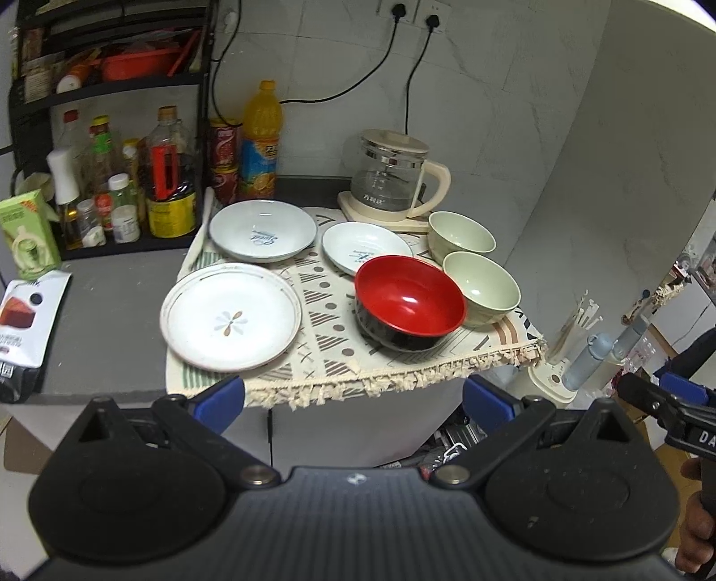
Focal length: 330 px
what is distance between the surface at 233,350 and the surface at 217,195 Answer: 16.0 inches.
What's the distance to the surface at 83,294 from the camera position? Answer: 17.1 inches.
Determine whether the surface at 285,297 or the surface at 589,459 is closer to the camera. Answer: The surface at 589,459.
